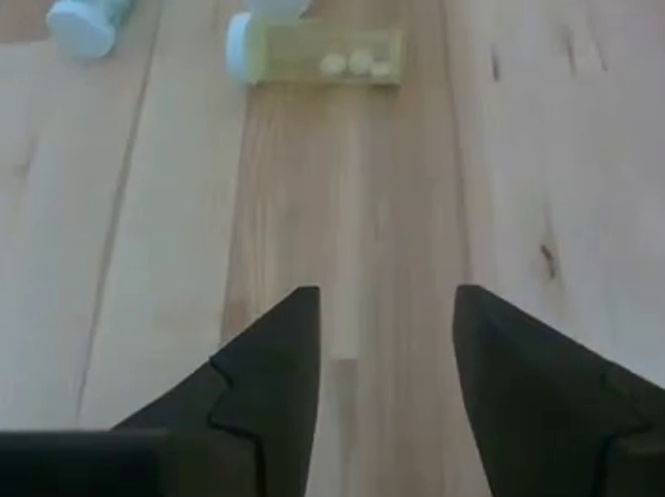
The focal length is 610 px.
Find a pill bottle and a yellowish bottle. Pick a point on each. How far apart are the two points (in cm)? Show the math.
Pill bottle: at (85, 19), depth ~ 24.2 cm
Yellowish bottle: at (280, 51), depth ~ 22.9 cm
Gap across the image ~ 8.1 cm
Depth gap = 24.2 - 22.9 = 1.3 cm
Total distance = sqrt(gap across the image**2 + depth gap**2) = sqrt(8.1**2 + 1.3**2) = 8.2 cm
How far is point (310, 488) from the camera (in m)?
0.167
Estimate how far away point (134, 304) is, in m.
0.203
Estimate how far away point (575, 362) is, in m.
0.075
